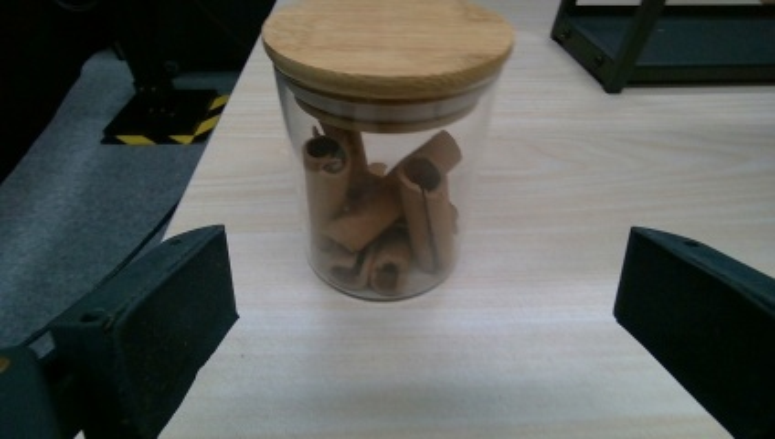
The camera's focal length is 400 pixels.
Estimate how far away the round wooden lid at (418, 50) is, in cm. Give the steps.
Real span ≈ 6.0 cm
Edges: (267, 50), (509, 50)
Apparent span = 509 − 267 = 242 px
Distance = focal length × real span / apparent span = 400 × 6.0 / 242 = 9.9 cm
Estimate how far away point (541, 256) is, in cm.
17.0
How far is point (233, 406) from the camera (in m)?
0.12
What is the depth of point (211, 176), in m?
0.20
